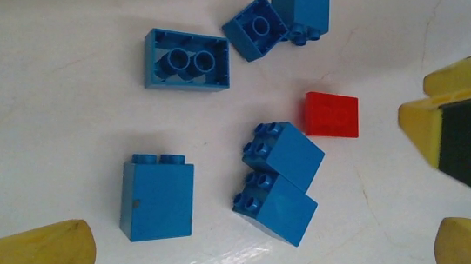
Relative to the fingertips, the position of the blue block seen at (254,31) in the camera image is higher.
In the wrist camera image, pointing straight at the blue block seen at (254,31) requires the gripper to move up.
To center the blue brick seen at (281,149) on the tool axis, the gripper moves 1.3 cm right and 4.6 cm down.
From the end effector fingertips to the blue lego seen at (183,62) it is 13.6 cm.
